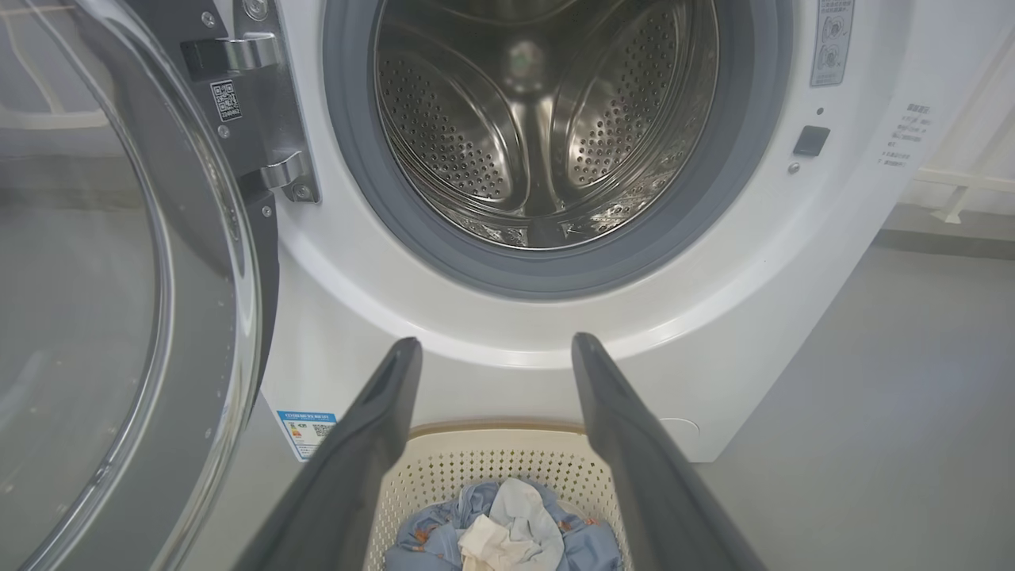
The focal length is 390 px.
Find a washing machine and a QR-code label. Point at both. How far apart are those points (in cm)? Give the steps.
Washing machine: at (319, 177), depth ≈ 28.5 cm
QR-code label: at (224, 92), depth ≈ 21.1 cm
Difference across the image ≈ 3.5 cm
Depth difference = 28.5 − 21.1 = 7.4 cm
Straight-line distance = √(difference across the image² + depth difference²) = √(3.5² + 7.4²) = 8.2 cm
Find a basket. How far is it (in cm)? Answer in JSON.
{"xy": [453, 458], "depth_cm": 43.8}
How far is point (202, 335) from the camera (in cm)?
20.1
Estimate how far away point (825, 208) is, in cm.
30.4
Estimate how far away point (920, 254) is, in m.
1.145
